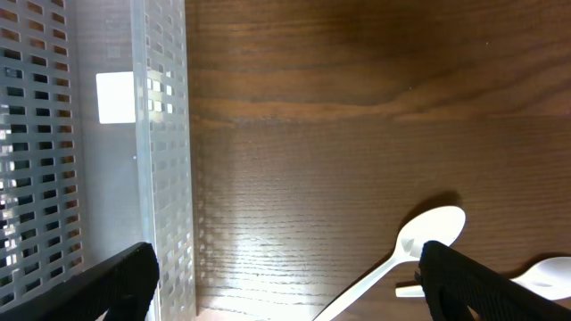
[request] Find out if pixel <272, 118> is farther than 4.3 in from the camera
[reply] Yes.
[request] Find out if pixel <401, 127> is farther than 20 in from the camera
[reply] No.
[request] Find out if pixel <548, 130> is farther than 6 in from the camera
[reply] Yes.
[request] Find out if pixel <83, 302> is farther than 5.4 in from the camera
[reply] No.
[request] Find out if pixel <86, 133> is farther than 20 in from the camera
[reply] No.
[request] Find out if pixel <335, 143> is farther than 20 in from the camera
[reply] No.
